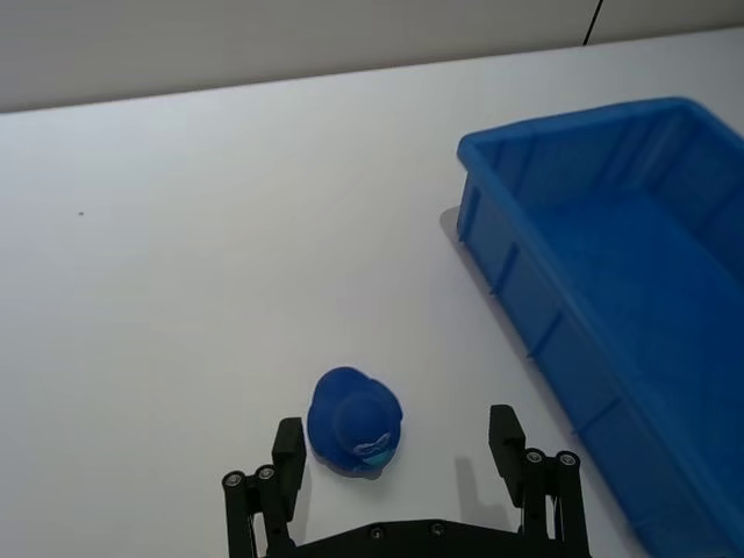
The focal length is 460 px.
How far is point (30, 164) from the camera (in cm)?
32.3
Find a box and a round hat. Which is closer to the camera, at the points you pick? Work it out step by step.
Box: pixel (546, 129), depth ≈ 27.5 cm
Round hat: pixel (355, 419), depth ≈ 20.2 cm
Comparison: 20.2 < 27.5
Answer: round hat
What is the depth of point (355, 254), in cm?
30.0
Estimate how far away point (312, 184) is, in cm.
33.7
